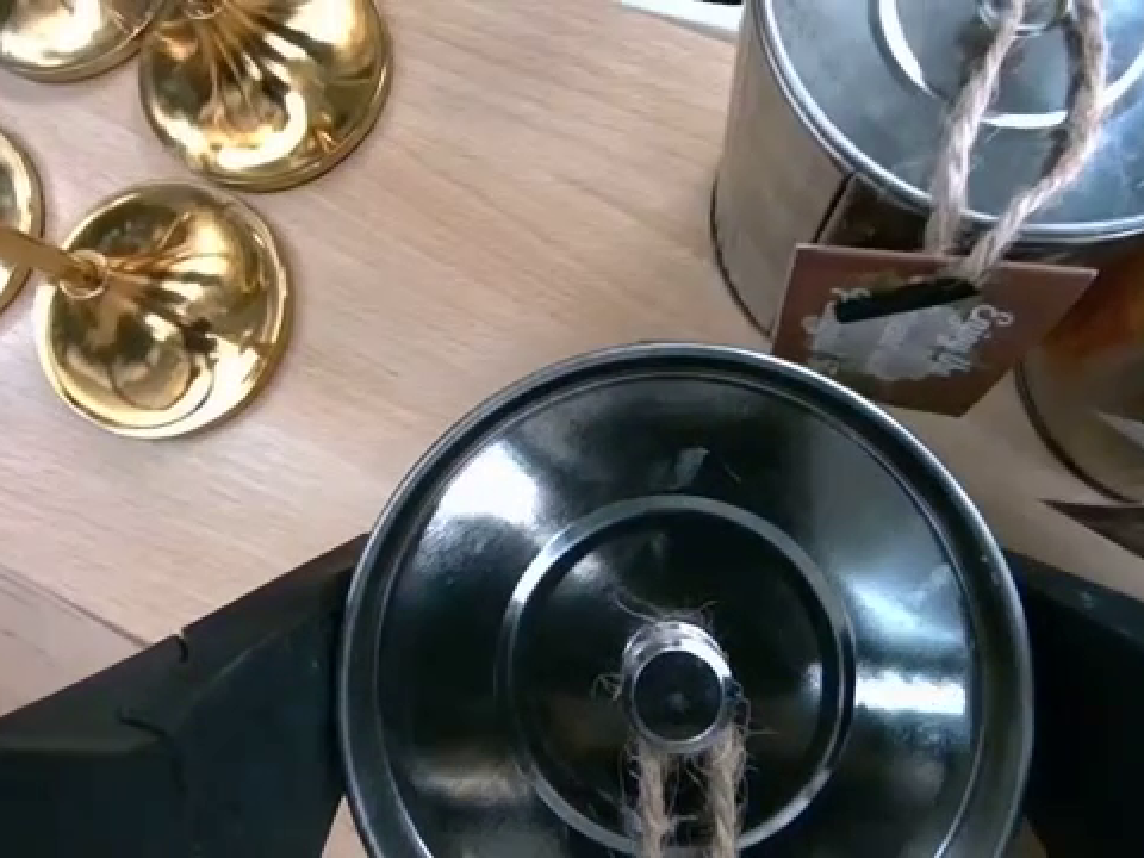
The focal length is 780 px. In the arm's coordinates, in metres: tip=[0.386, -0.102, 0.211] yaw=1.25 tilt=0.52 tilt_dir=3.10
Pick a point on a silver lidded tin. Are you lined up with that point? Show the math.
Silver lidded tin: pixel (663, 573)
Going straight down, the gripper lands at: (678, 561)
Error right in the image ≈ 0.000 m
Error up in the image ≈ -0.001 m
Image right, in the arm's axes = (cos(yaw), sin(yaw)) = (cos(1.25), sin(1.25)) = (0.315, 0.949)
Image up, in the arm's axes = (-sin(yaw), cos(yaw)) = (-0.949, 0.315)
Move = error right · image right + error up · image up = 0.000 · (0.315, 0.949) + (-0.001) · (-0.949, 0.315) = (0.001, 0.000) m
Goal = tip + move = (0.386, -0.102) + (0.001, 0.000) = (0.387, -0.102) m
Length of the move = √(0.001² + 0.000²) = 0.001 m
Lined up (within 0.02 m)? 0.001 < 0.02, so yes
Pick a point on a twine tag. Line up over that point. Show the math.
Twine tag: pixel (928, 330)
Going straight down, the gripper lands at: (678, 561)
Error right in the image ≈ 0.037 m
Error up in the image ≈ 0.034 m
Image right, in the arm's axes = (cos(yaw), sin(yaw)) = (cos(1.25), sin(1.25)) = (0.315, 0.949)
Image up, in the arm's axes = (-sin(yaw), cos(yaw)) = (-0.949, 0.315)
Move = error right · image right + error up · image up = 0.037 · (0.315, 0.949) + 0.034 · (-0.949, 0.315) = (-0.021, 0.046) m
Goal = tip + move = (0.386, -0.102) + (-0.021, 0.046) = (0.365, -0.056) m
Length of the move = √((-0.021)² + 0.046²) = 0.051 m
Lined up already (within 0.02 m)? 0.051 ≥ 0.02, so no
